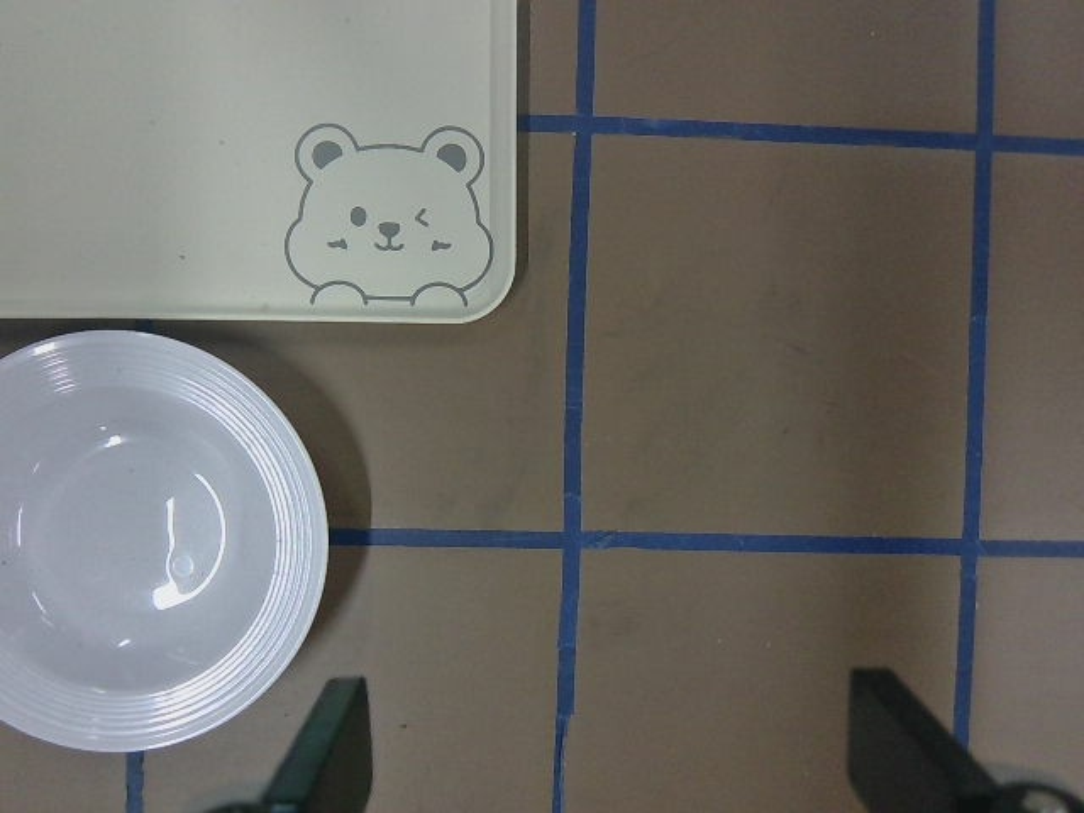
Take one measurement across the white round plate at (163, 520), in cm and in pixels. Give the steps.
Physical size ≈ 22.0 cm
Edges: (163, 337), (163, 744)
Size in the image = 744 − 337 = 407 px
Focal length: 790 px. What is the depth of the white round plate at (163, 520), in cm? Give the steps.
Depth = focal length × physical size ÷ size in the image = 790 × 22.0 ÷ 407 = 42.7 cm
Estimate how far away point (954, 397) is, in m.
0.47
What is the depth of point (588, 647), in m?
0.46
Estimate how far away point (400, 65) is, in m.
0.44
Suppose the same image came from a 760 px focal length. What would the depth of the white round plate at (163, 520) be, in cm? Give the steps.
Depth = focal length × physical size ÷ size in the image = 760 × 22.0 ÷ 407 = 41.1 cm
